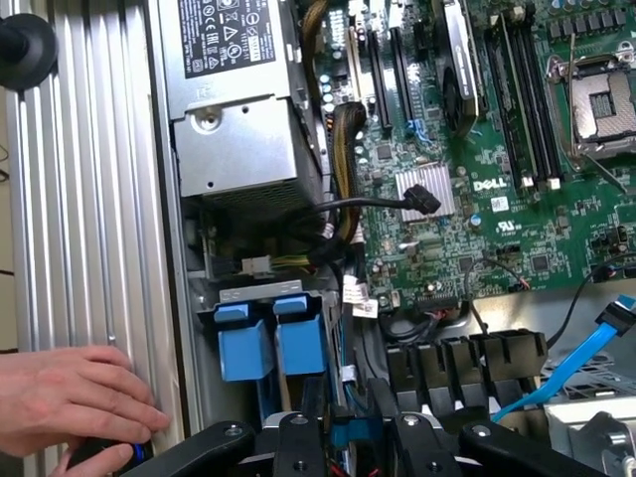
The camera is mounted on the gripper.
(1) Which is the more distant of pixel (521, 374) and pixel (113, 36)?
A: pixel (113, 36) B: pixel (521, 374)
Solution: A
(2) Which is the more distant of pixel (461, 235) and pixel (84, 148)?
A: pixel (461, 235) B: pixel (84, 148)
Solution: B
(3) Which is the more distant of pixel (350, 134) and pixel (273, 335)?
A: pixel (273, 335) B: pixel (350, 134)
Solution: B
